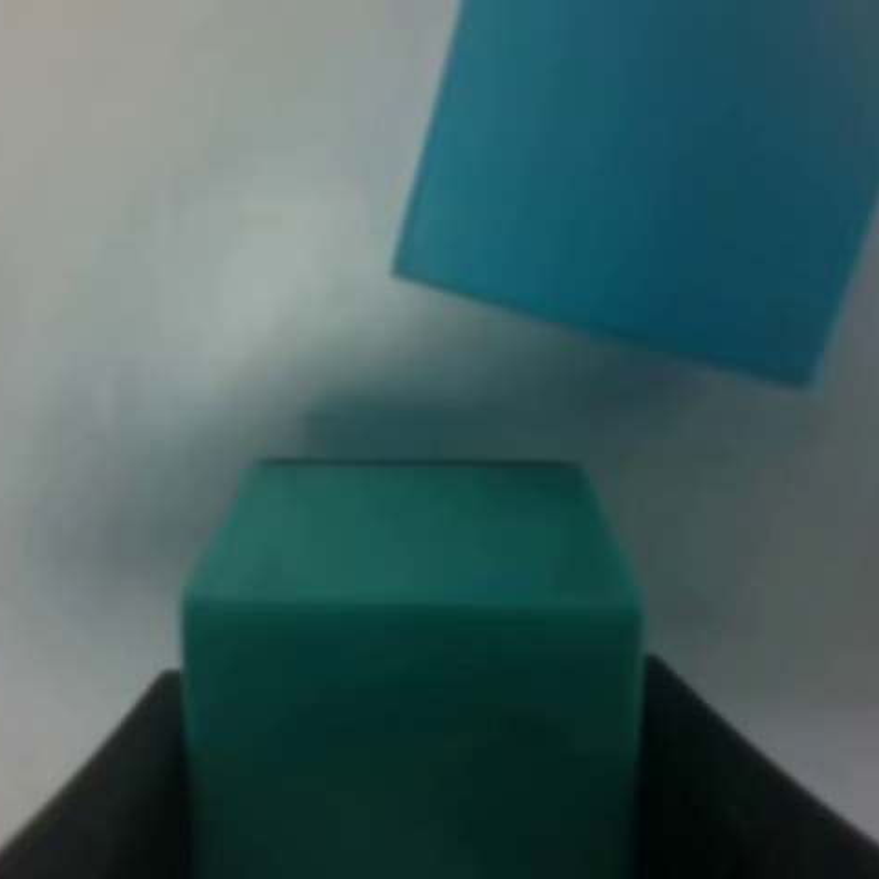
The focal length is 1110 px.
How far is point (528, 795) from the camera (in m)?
0.11
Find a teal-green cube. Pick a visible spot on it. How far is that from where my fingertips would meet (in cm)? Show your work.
Where the fingertips would meet: pixel (382, 718), depth ≈ 12.0 cm
Teal-green cube: pixel (409, 621), depth ≈ 10.9 cm
Forward = object depth - fingertip depth = 10.9 - 12.0 = -1.1 cm
Right of the fingertips ≈ 0.2 cm
Down from the fingertips ≈ -1.2 cm
Total distance = sqrt(forward^2 + right^2 + down^2) = sqrt((-1.1)^2 + 0.2^2 + (-1.2)^2) = 1.6 cm
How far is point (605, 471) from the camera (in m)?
0.15
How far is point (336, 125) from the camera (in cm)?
14.5
